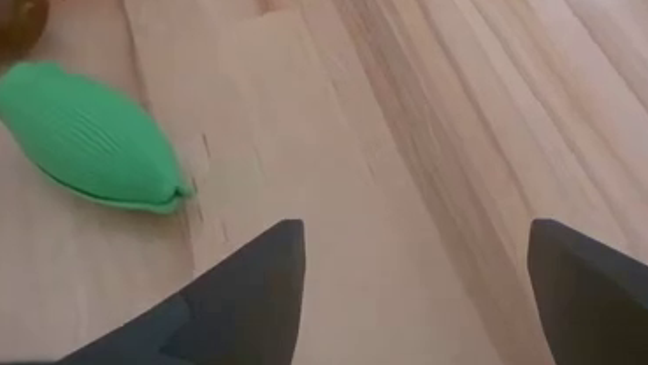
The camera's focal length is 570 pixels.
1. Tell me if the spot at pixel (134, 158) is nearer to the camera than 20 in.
yes
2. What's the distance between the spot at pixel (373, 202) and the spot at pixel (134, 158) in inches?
They're about 4.3 in apart.
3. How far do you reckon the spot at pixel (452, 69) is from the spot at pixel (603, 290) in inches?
Just about 9.9 in.
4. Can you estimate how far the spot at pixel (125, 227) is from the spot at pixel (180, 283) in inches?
Roughly 1.5 in.
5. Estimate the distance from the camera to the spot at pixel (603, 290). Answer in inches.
Its depth is about 3.1 in.
